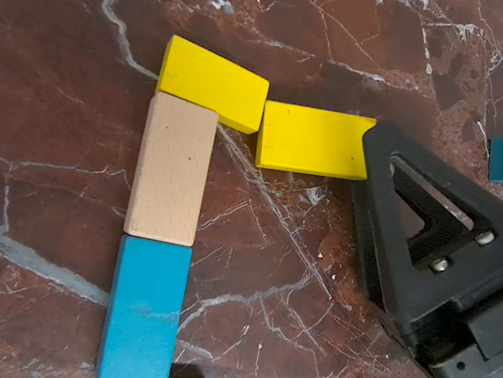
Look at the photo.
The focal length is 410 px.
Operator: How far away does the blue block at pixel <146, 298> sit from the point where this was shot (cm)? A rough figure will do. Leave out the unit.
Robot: 18
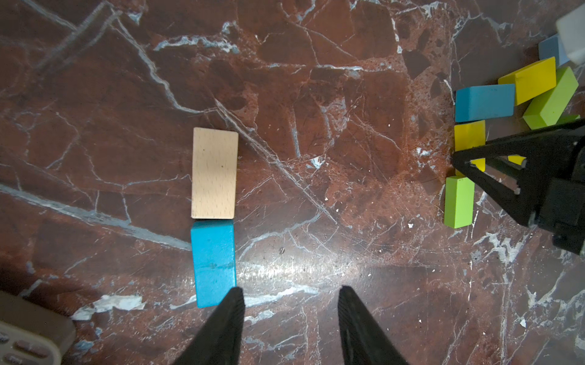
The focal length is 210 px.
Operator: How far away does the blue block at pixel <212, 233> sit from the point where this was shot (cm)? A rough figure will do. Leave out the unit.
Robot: 15
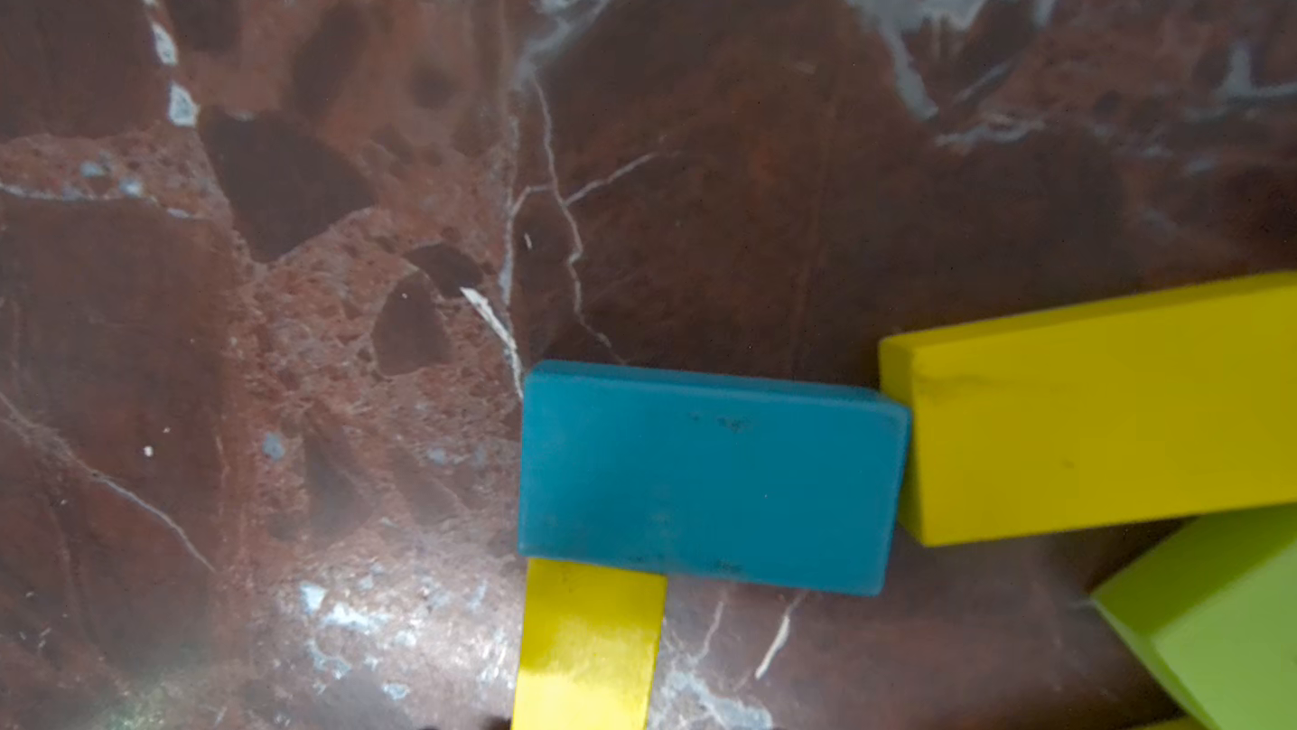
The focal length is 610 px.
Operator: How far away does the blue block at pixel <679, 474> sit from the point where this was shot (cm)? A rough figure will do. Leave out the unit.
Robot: 10
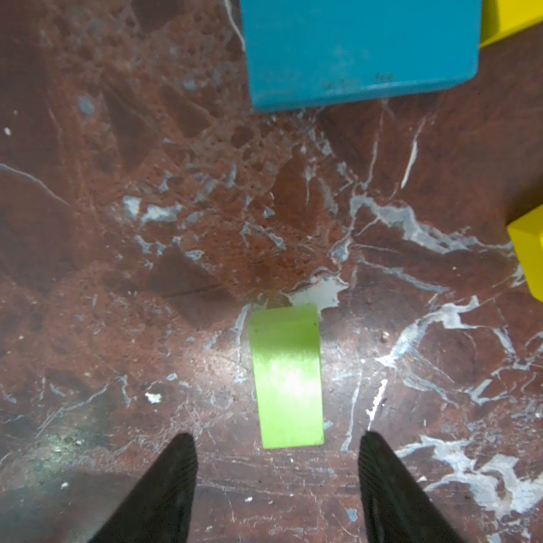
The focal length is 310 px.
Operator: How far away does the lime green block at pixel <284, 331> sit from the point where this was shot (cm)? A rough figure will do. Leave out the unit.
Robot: 11
